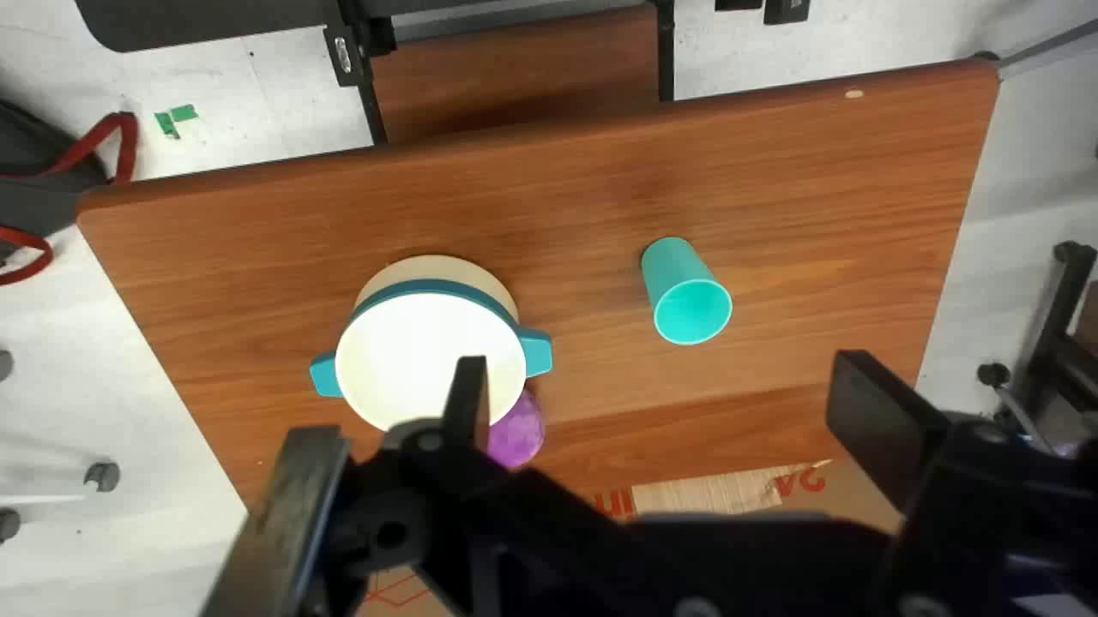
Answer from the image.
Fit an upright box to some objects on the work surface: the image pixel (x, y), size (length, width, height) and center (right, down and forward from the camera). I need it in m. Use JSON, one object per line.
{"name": "teal cup", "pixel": [690, 307], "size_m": [0.054, 0.048, 0.062], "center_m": [0.088, -0.016, 0.427]}

